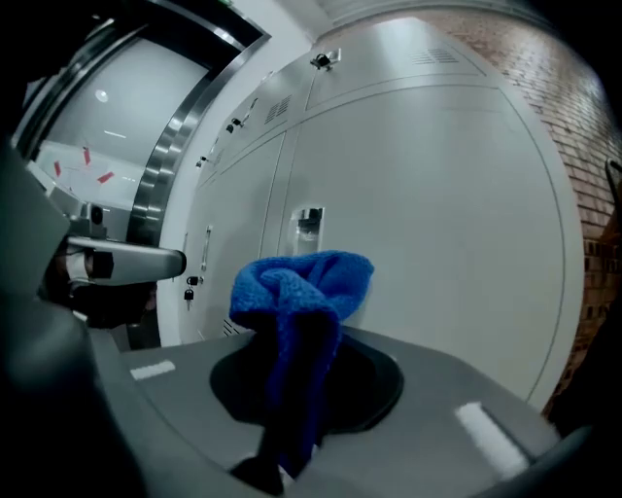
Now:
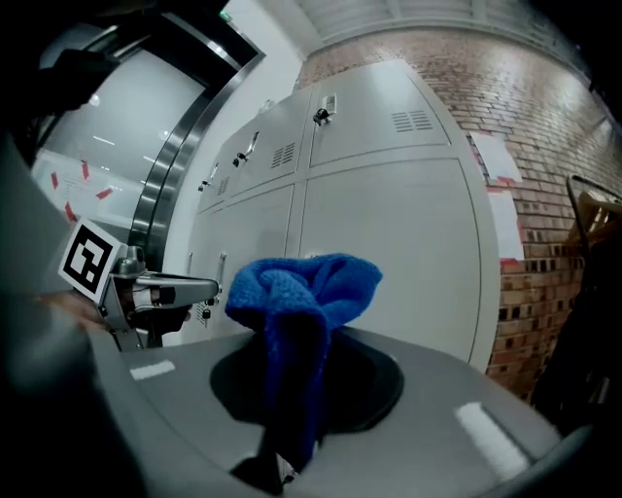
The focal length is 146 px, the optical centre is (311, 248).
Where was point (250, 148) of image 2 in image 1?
[247, 114]
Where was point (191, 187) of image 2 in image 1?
[190, 165]
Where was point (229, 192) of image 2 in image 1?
[223, 160]
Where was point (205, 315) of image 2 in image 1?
[187, 296]
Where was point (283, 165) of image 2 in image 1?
[276, 118]
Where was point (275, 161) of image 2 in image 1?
[269, 117]
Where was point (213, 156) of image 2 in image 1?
[213, 134]
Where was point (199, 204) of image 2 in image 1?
[198, 182]
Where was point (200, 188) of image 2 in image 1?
[198, 164]
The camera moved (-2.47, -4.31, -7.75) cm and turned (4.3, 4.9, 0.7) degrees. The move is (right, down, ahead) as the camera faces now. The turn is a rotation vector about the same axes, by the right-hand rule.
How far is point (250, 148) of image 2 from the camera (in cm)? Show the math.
Match in image 1: (247, 114)
Lens distortion: too large to triangulate
Depth ≈ 44.6 cm
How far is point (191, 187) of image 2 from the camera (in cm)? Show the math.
Match in image 1: (190, 165)
Lens distortion: too large to triangulate
Depth ≈ 58.3 cm
